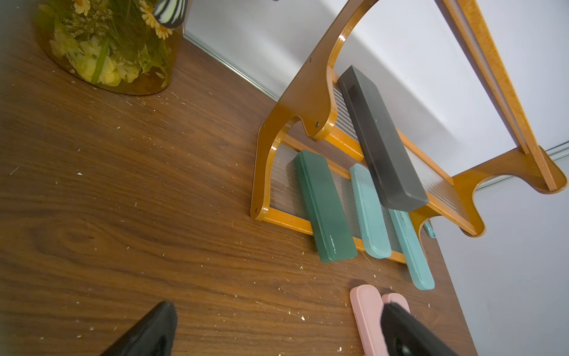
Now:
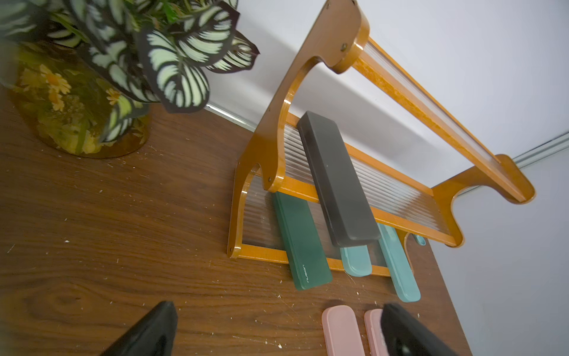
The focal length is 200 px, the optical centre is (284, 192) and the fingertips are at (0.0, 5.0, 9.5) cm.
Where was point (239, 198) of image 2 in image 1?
[267, 156]
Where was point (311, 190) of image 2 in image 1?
[356, 145]
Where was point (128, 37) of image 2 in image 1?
out of view
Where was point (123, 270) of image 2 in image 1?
[141, 215]
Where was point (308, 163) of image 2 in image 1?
[351, 119]
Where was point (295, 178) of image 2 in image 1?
[341, 129]
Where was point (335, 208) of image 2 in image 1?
[387, 162]
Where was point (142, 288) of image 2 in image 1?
[162, 237]
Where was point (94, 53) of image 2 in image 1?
out of view
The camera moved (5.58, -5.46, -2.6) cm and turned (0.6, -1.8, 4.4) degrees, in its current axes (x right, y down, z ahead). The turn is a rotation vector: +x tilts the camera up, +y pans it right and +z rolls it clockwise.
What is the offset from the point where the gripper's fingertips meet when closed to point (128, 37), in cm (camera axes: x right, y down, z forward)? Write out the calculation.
In image 1: out of view, so can't triangulate
Depth by eye ≈ 13.0 cm
Right of the camera ≈ -10.2 cm
Down from the camera ≈ -9.5 cm
From the fingertips = (right, down, depth) - fingertips = (-10.2, -9.5, 13.0) - (0.0, 5.0, 9.5) = (-10.2, -14.5, 3.5) cm
Between the fingers? no
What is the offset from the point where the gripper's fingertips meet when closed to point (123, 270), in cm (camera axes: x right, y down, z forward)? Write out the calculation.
In image 1: (141, 215)
Lens distortion: small, but non-square pixels can throw off triangulation
Depth by eye ≈ 25.7 cm
Right of the camera ≈ -20.9 cm
Down from the camera ≈ 9.3 cm
From the fingertips = (right, down, depth) - fingertips = (-20.9, 9.3, 25.7) - (0.0, 5.0, 9.5) = (-20.9, 4.3, 16.2) cm
Between the fingers? no
